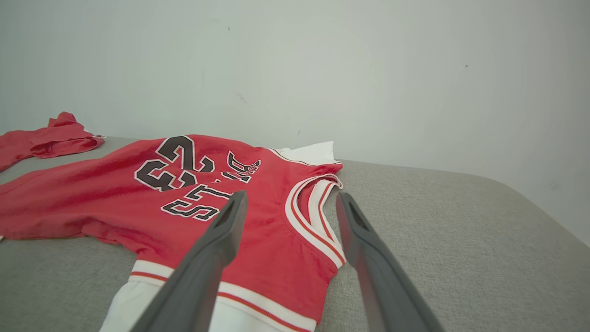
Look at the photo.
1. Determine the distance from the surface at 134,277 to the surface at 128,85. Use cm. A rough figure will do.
approximately 70 cm
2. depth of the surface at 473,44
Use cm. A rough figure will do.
approximately 47 cm
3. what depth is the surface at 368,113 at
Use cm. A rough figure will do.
approximately 57 cm
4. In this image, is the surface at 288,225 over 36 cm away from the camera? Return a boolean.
false
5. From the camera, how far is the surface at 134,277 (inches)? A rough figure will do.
approximately 7 in
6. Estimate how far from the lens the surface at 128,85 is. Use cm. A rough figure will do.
approximately 65 cm
